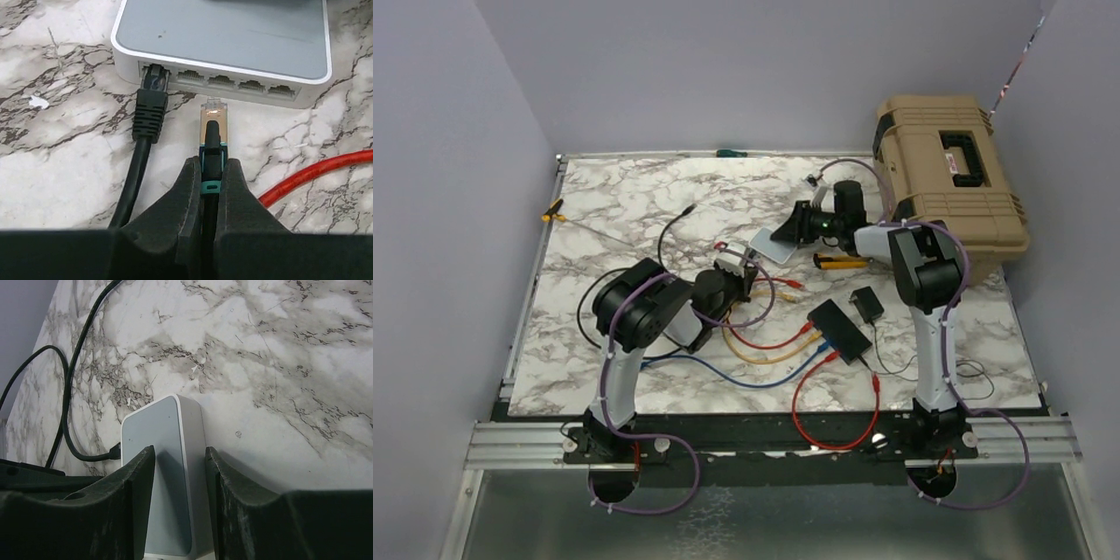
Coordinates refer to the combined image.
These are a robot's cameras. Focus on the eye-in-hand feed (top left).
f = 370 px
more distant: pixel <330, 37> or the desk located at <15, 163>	pixel <330, 37>
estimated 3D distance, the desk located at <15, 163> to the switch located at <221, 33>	11cm
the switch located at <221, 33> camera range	17cm
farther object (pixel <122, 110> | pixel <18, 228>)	pixel <122, 110>
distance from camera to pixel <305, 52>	17cm
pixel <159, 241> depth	7cm
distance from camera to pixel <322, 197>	16cm
